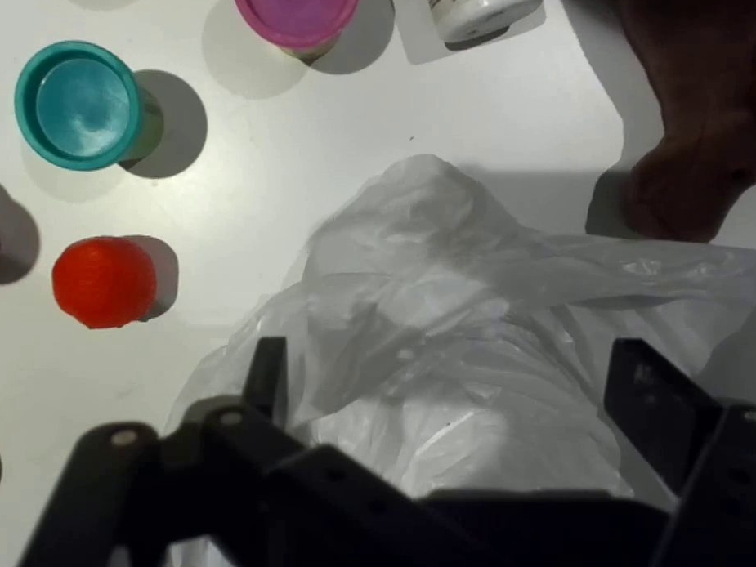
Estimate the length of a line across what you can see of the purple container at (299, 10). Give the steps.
True size ≈ 4.1 cm
Edge pixels: (245, 20), (349, 20)
Apparent size = 349 - 245 = 104 px
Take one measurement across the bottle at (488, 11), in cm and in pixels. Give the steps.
True size ≈ 4.5 cm
Edge pixels: (431, 11), (534, 11)
Apparent size = 534 - 431 = 103 px
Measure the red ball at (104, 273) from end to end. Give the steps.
True size ≈ 4.1 cm
Edge pixels: (104, 237), (104, 328)
Apparent size = 328 - 237 = 91 px
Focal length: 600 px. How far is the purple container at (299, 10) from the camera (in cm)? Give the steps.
Distance = focal length × true size / apparent size = 600 × 4.1 / 104 = 23.7 cm
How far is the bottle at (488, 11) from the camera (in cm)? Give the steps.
Distance = focal length × true size / apparent size = 600 × 4.5 / 103 = 26.2 cm
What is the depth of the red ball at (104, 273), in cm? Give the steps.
Distance = focal length × true size / apparent size = 600 × 4.1 / 91 = 27.0 cm
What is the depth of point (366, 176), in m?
0.29
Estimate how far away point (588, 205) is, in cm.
29.5
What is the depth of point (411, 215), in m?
0.25
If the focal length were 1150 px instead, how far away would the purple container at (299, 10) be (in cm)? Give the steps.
Distance = focal length × true size / apparent size = 1150 × 4.1 / 104 = 45.3 cm
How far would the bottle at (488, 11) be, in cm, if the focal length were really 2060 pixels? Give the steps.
Distance = focal length × true size / apparent size = 2060 × 4.5 / 103 = 90.0 cm
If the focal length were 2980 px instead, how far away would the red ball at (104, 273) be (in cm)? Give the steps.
Distance = focal length × true size / apparent size = 2980 × 4.1 / 91 = 134.3 cm
